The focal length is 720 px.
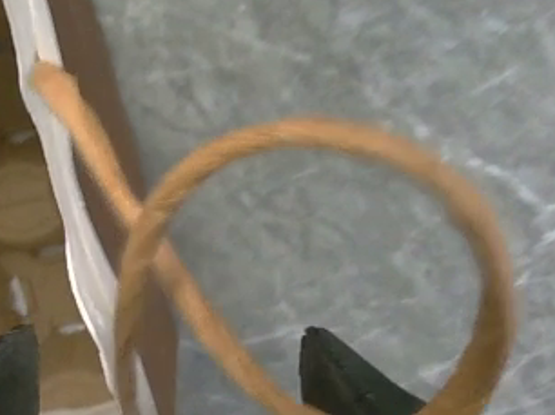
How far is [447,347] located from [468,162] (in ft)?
0.35

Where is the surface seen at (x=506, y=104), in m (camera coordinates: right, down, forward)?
(0.124, -0.056, 0.408)

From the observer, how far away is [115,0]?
0.37 metres

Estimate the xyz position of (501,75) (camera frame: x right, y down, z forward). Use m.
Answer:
(0.120, -0.071, 0.405)

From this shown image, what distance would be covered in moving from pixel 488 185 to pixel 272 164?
12.1 centimetres

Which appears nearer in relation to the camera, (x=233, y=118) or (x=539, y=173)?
(x=233, y=118)

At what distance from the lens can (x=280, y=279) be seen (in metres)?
0.40

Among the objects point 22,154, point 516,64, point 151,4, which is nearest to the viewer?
point 22,154

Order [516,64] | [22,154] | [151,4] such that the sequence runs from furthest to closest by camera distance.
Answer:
[516,64] > [151,4] > [22,154]

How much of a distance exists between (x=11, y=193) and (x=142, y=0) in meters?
0.12

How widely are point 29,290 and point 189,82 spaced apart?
5.67 inches

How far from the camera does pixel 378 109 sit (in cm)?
39.9

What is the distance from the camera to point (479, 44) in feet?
1.32

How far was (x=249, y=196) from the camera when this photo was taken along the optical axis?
0.40m

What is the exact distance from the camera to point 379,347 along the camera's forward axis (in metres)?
0.42

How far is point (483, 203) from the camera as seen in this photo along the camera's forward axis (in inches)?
16.12

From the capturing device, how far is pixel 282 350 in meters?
0.41

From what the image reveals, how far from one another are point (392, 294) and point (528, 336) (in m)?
0.09

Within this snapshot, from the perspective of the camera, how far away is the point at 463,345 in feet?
1.39

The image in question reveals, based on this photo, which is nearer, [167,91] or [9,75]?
[9,75]

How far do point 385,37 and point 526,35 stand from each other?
7.7 cm

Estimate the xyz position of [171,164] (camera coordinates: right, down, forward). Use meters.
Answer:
(-0.058, -0.024, 0.386)

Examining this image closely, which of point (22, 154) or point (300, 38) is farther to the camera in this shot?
point (300, 38)
